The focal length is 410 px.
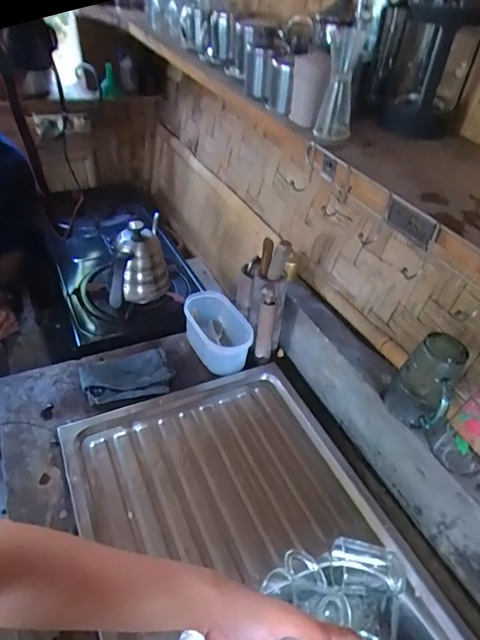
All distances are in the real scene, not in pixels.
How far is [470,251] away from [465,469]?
33.8 cm

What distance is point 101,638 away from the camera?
47.1 cm

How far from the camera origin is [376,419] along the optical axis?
64.5cm

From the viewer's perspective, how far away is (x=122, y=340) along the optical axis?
0.843 m

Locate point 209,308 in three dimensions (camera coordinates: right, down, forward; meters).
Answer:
(-0.064, -0.024, 0.857)

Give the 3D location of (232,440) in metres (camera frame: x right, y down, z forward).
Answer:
(-0.013, 0.203, 0.700)

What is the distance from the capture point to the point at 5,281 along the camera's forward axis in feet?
4.049

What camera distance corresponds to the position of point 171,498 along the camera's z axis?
0.630 metres

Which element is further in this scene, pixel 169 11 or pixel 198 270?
pixel 198 270

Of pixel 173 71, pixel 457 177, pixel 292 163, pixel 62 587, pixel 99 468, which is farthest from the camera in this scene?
pixel 173 71

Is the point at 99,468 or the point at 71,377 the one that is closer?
the point at 99,468

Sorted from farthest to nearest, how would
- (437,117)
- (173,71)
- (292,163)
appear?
1. (173,71)
2. (292,163)
3. (437,117)

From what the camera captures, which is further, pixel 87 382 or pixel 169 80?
pixel 169 80

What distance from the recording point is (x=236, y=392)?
77.5 cm

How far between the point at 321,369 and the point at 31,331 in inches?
26.31

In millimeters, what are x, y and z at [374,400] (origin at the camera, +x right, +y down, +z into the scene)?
(208, 125, 641)

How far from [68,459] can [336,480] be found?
412 mm

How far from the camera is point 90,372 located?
74.9cm

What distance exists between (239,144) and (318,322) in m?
0.527

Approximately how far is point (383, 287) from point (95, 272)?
0.692 metres

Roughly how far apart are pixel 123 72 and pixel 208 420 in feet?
3.940

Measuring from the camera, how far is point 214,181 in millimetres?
1119

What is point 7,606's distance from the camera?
32.4 cm
